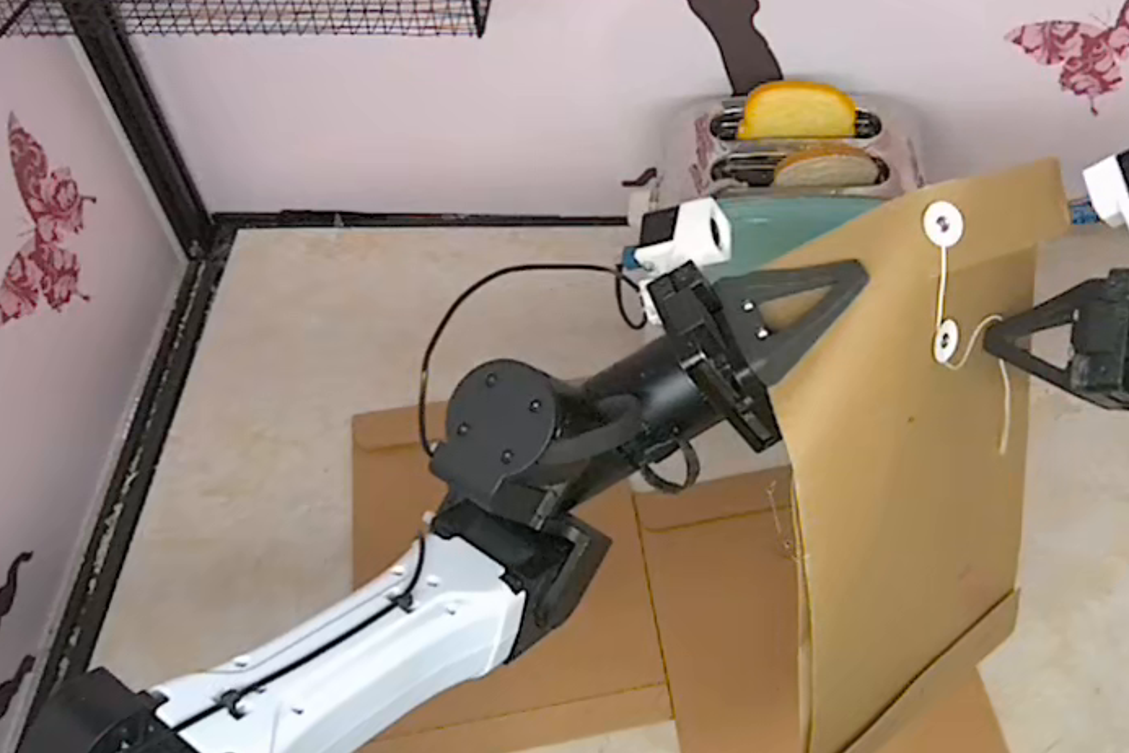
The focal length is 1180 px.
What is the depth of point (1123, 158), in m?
0.66
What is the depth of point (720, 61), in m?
1.14
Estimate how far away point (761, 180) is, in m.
1.02
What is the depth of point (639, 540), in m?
0.99
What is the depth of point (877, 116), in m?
1.06
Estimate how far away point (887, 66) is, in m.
1.15
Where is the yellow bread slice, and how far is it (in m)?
(792, 110), 1.043 m
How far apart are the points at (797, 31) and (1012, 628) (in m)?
0.59
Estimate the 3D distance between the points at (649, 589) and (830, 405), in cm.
40.3
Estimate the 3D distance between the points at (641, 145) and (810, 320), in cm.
61.3
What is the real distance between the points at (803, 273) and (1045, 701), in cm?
46.6
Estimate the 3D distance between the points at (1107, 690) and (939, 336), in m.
0.43
